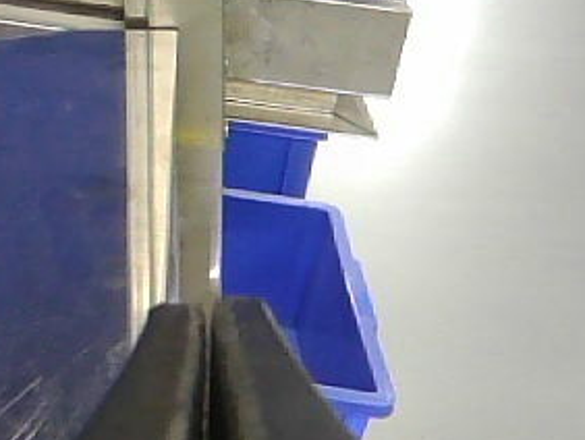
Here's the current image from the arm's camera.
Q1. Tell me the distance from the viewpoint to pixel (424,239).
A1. 192.7 cm

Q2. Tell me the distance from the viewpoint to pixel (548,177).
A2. 214.7 cm

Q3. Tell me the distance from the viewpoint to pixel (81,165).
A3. 47.4 cm

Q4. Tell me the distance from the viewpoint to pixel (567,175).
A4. 215.9 cm

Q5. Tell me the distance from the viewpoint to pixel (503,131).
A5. 232.5 cm

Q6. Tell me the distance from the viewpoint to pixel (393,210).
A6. 200.8 cm

